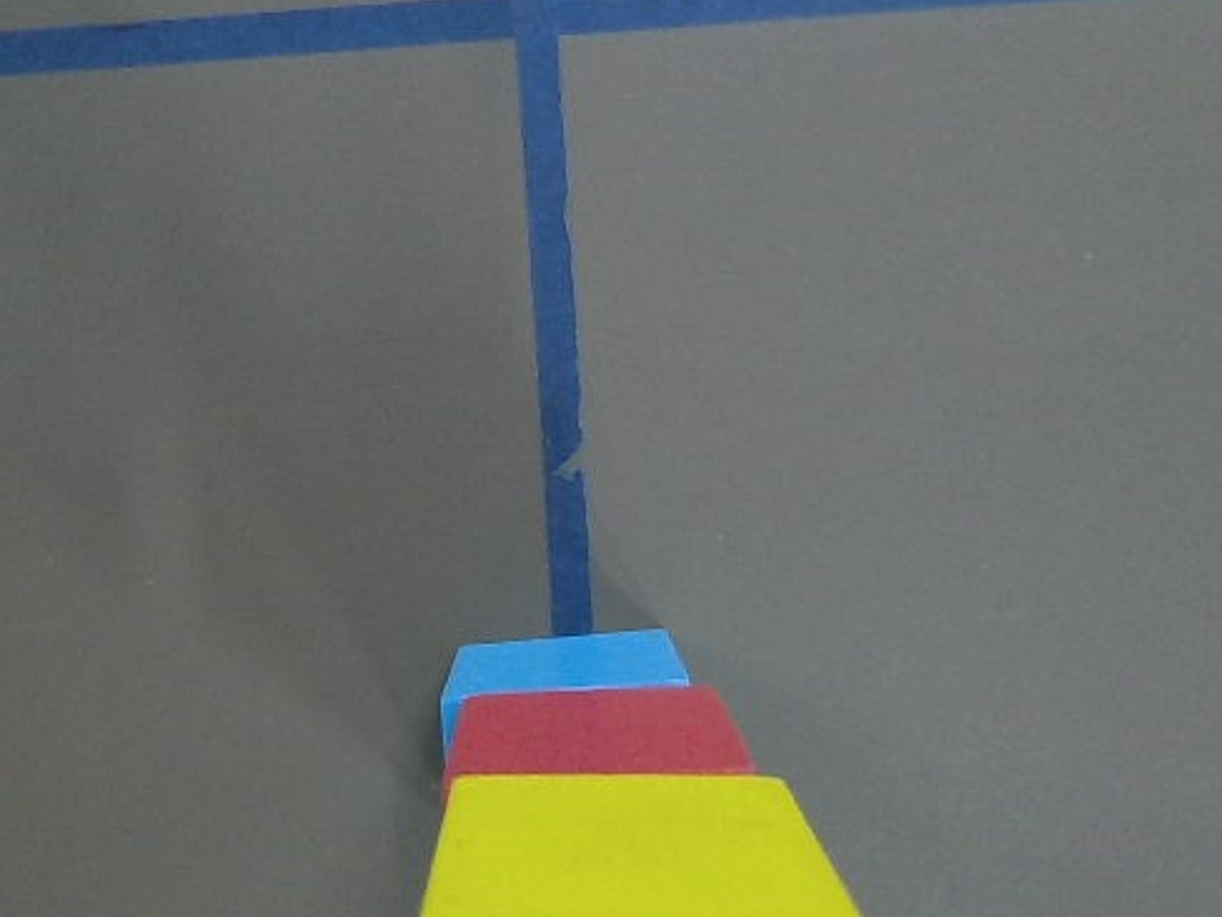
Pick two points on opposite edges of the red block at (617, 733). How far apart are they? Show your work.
Actual span ≈ 5.0 cm
Endpoints: (454, 743), (734, 727)
Apparent span = √((734 - 454)² + (743 - 727)²) = 280 px
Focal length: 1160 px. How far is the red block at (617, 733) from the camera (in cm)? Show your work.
Depth = focal length × actual span / apparent span = 1160 × 5.0 / 280 = 20.7 cm
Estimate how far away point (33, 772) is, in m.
0.28
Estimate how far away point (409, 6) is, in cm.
26.8
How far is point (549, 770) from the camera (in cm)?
19.1
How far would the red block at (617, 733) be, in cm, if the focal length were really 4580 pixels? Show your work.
Depth = focal length × actual span / apparent span = 4580 × 5.0 / 280 = 81.8 cm
